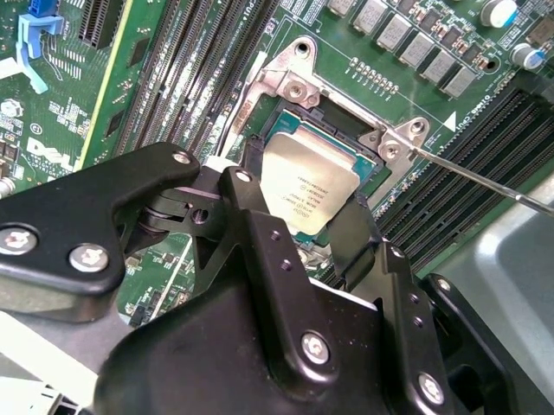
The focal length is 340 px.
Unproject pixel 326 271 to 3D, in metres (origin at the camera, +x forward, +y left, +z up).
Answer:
(0.185, -0.027, -0.036)

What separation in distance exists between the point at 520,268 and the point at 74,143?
20.3cm

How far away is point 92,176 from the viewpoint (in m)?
0.081

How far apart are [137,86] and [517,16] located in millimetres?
138

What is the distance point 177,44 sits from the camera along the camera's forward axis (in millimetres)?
124

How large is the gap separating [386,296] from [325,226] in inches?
2.77

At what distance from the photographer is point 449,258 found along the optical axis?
0.176m

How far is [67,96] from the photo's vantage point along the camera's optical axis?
140mm

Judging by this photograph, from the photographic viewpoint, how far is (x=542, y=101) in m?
0.117

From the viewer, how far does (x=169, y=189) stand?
3.85 inches

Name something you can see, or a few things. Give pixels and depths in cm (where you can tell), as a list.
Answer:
- thin wire lever [485,181]
- cpu [313,202]: 15.2 cm

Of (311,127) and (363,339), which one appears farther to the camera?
(311,127)

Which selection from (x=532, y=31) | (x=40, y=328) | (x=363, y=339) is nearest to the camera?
(x=40, y=328)

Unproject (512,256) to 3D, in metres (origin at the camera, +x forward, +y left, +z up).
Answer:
(0.153, -0.106, -0.023)

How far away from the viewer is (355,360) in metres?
0.075

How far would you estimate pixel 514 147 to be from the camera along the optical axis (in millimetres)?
141

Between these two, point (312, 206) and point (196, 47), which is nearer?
point (196, 47)

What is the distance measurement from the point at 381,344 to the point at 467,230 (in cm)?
10.7
